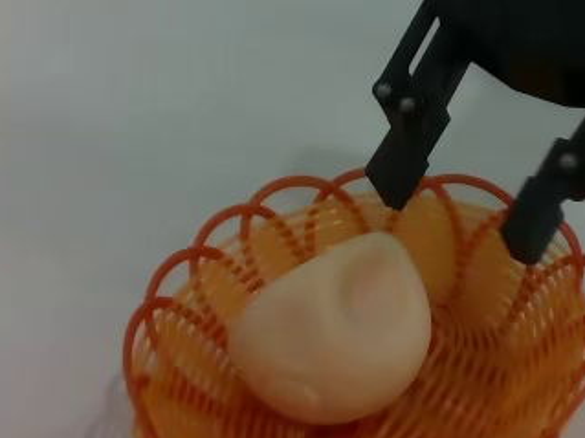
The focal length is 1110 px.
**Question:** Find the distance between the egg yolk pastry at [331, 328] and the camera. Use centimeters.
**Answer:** The camera is 35.8 centimeters from the egg yolk pastry at [331, 328].

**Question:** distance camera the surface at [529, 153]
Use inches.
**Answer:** About 21.7 inches from the camera.

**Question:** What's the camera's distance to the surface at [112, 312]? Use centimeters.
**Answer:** 43.2 centimeters.

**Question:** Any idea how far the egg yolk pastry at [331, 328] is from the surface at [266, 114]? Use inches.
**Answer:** Close to 8.7 inches.

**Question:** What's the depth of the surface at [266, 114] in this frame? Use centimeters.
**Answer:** 55.9 centimeters, roughly.

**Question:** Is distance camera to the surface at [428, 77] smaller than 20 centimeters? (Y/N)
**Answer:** N

